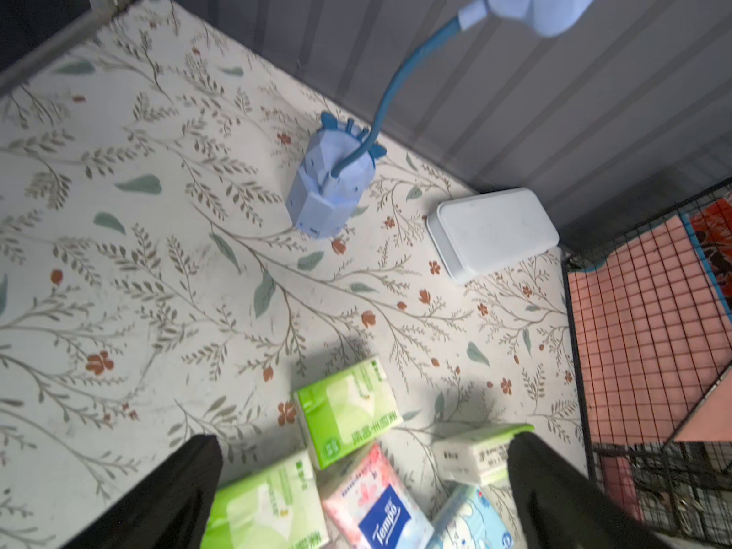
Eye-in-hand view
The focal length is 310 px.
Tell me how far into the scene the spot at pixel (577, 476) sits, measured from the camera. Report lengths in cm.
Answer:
roughly 7.6cm
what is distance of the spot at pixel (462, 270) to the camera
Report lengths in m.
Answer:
roughly 0.344m
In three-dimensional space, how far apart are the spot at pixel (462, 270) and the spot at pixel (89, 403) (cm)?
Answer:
roughly 33.0cm
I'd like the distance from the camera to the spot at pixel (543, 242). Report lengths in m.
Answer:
roughly 0.415m
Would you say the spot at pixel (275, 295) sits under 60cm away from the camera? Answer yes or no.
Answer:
yes
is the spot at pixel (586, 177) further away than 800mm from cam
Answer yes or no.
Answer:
no
